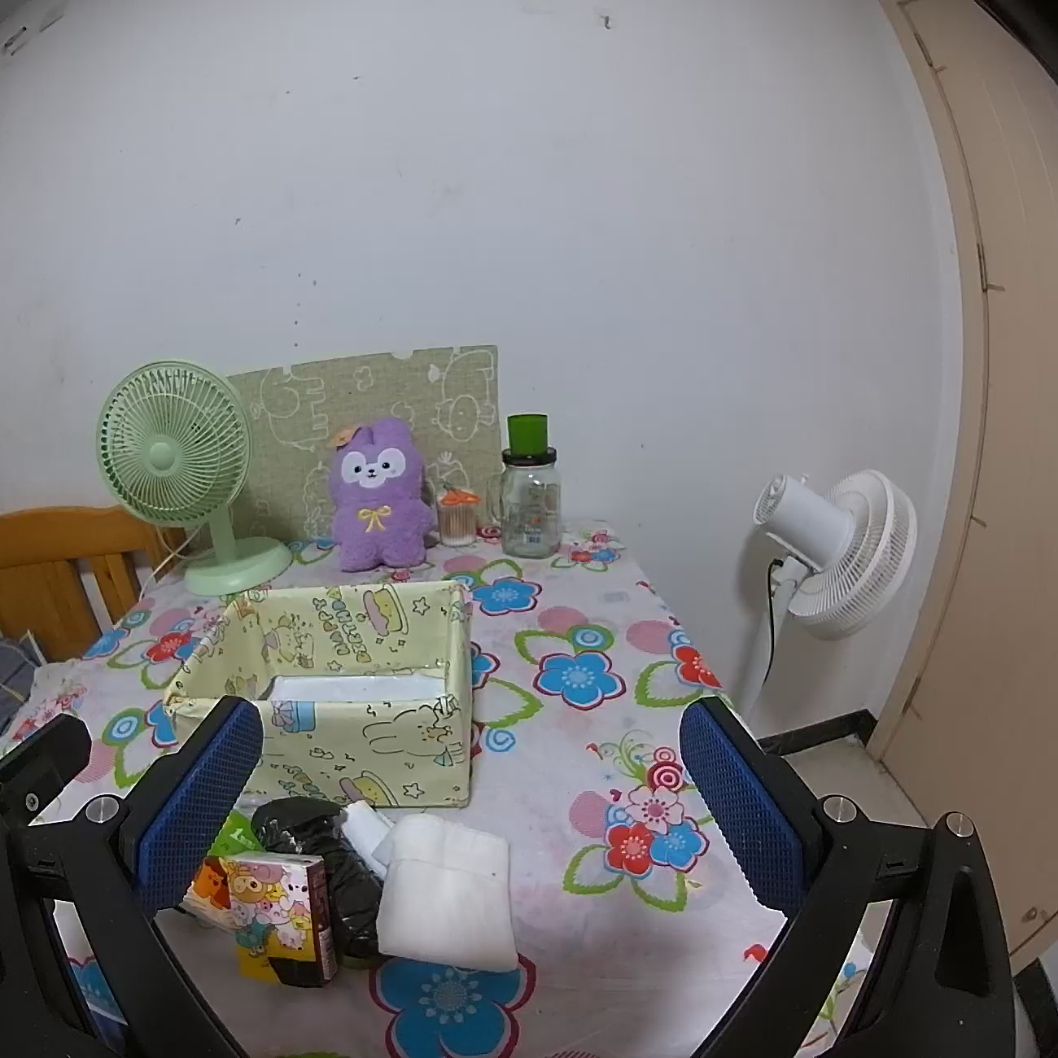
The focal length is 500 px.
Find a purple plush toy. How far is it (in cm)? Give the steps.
Pixel: (382, 523)
Edge pixels: (331, 497), (421, 490)
Apparent size = √((421 − 331)² + (497 − 490)²) = 90 px
True size ≈ 12.6 cm
Distance from the camera = focal length × true size ÷ apparent size = 500 × 12.6 ÷ 90 = 70.0 cm
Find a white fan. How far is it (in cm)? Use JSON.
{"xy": [852, 538], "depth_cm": 60.4}
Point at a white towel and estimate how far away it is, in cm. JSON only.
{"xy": [445, 902], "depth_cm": 21.2}
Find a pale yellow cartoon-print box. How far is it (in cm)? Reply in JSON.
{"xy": [337, 751], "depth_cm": 28.1}
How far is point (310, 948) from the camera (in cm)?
18.4
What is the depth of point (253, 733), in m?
0.101
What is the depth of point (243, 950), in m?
0.180
